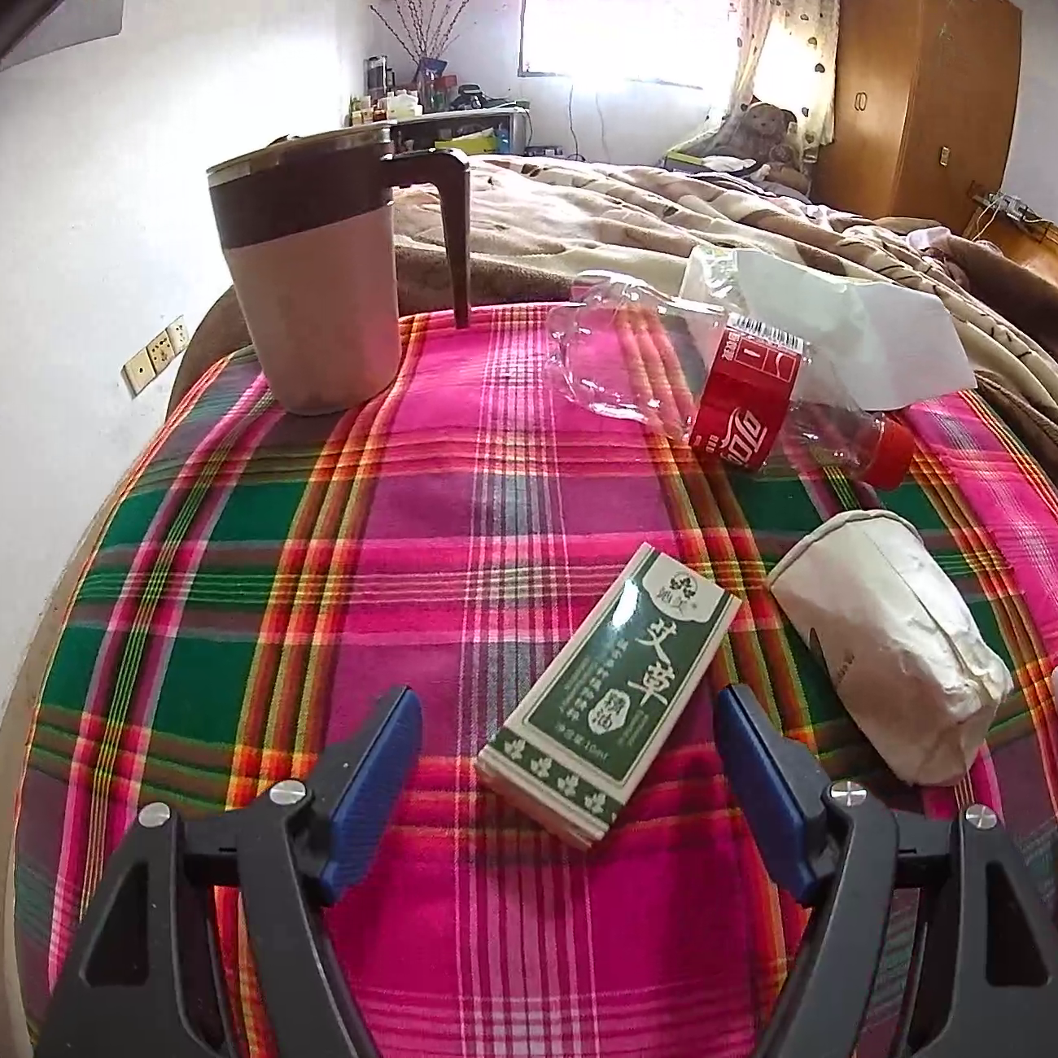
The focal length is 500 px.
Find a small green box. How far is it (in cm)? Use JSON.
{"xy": [583, 736], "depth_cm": 9.7}
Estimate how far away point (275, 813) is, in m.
0.066
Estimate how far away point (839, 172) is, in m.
1.495
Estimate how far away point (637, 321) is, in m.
0.170
